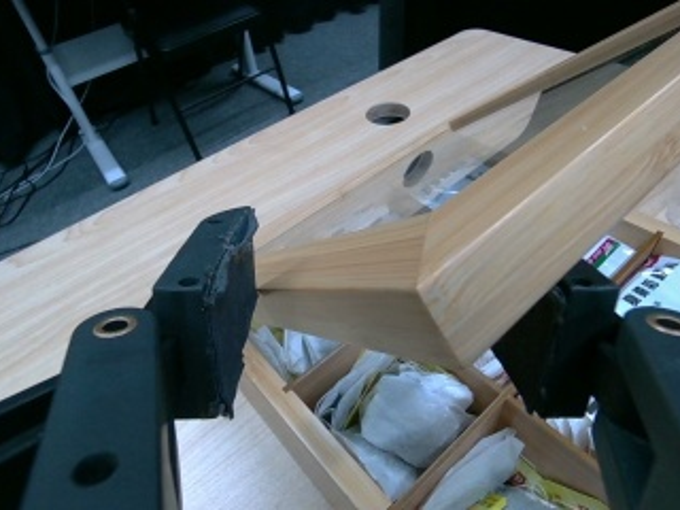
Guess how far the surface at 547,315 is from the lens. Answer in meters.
0.083
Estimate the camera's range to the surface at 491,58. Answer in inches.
23.3
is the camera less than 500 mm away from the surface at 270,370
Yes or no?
Yes.
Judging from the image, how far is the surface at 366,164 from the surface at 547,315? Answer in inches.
15.3
